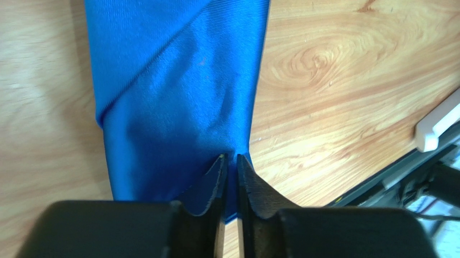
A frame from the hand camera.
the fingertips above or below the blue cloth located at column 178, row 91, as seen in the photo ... below
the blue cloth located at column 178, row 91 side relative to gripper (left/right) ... left
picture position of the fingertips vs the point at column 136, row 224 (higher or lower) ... higher
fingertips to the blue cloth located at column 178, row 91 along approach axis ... 0.5 inches
